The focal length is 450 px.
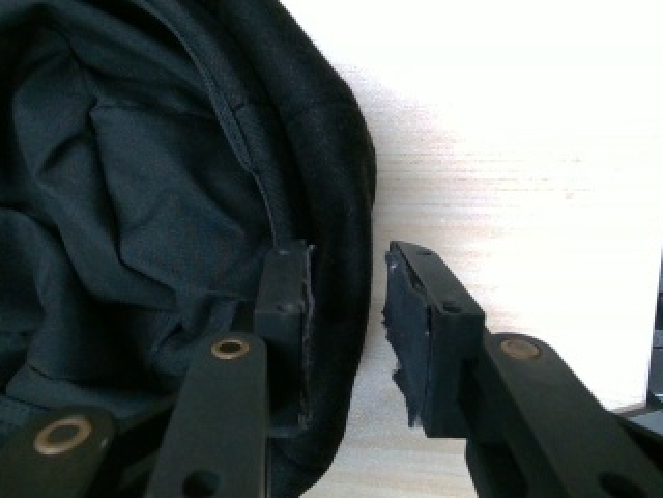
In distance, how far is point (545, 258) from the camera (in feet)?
0.512

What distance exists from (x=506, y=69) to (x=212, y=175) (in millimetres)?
101

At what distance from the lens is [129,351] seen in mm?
152

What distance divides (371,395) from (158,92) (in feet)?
0.437

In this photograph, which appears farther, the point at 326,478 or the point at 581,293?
the point at 326,478

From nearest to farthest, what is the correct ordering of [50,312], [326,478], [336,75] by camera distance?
[336,75] → [50,312] → [326,478]

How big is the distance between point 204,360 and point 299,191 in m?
0.062

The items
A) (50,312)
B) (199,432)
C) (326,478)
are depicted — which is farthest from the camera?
(326,478)

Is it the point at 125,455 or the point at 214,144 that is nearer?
the point at 125,455

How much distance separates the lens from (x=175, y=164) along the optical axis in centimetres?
13.1

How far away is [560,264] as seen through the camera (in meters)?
0.156

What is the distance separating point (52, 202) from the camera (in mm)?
131

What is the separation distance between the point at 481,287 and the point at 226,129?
0.336 ft

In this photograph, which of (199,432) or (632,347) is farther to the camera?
(632,347)

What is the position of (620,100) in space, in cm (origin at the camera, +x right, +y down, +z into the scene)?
(9.0, -4.6, 14.5)

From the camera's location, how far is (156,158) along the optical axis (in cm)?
13.2

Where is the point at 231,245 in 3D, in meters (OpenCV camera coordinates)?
(-0.030, -0.001, 0.134)

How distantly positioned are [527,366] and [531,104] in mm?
109

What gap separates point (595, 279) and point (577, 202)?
0.087ft

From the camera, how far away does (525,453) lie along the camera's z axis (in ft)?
0.186

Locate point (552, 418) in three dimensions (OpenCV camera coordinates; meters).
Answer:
(0.028, 0.021, 0.058)

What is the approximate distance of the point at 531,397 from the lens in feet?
0.202

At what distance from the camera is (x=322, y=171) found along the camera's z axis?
0.121m
